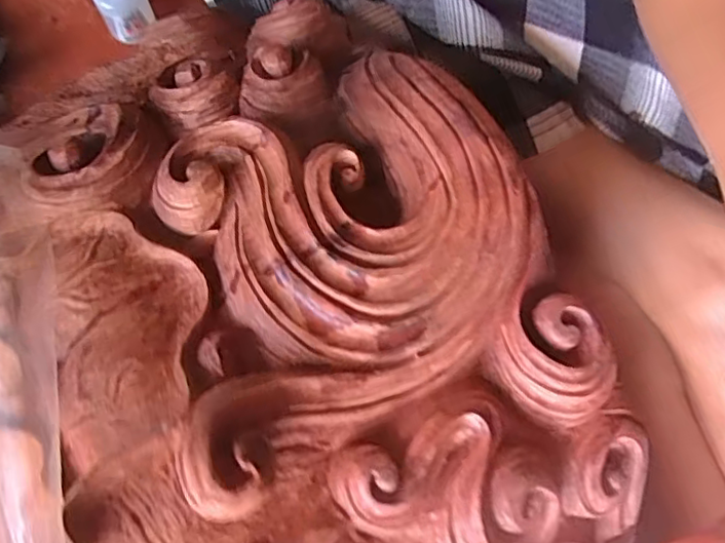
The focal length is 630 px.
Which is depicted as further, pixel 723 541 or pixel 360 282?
pixel 360 282

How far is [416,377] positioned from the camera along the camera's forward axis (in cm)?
22.1

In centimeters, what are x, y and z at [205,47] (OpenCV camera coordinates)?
(-7.1, -10.1, 27.2)

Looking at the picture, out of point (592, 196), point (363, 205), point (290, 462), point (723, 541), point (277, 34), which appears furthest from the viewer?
point (592, 196)

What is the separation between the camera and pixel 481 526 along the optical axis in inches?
8.33

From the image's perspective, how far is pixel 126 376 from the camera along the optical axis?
0.198 m

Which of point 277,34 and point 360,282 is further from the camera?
point 277,34

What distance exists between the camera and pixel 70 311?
204 mm

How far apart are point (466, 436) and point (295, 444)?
0.060 metres

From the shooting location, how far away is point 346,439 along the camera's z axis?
0.718 feet

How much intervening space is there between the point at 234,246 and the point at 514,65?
195mm

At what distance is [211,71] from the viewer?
0.242m

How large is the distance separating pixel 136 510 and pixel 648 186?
1.024 feet

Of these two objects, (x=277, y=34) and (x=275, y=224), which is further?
(x=277, y=34)

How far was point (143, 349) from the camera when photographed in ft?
0.663

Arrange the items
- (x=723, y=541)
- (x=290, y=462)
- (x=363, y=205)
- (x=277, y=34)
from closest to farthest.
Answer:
(x=723, y=541)
(x=290, y=462)
(x=363, y=205)
(x=277, y=34)

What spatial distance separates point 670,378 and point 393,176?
24.7 cm

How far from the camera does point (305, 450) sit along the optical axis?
21.0 cm

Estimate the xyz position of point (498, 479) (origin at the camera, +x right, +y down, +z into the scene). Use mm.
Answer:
(44, 67, 218)

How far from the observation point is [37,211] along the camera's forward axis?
21.3 centimetres

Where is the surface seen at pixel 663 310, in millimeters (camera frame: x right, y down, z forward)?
(171, 21, 383)

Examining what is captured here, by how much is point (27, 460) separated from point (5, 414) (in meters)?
0.017

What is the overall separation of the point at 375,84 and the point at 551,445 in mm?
151
